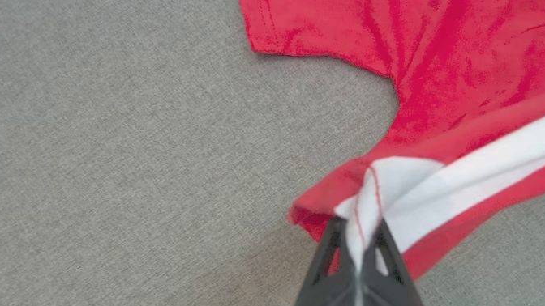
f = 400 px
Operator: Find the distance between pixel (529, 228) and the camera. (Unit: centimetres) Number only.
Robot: 22.0
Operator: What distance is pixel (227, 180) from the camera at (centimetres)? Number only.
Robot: 25.1
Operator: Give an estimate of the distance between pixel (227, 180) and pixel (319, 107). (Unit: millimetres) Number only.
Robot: 72
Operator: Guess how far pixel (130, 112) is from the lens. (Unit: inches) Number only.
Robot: 10.7
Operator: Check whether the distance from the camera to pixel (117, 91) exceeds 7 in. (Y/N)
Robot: Y.
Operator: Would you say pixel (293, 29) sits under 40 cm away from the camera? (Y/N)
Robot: Y.
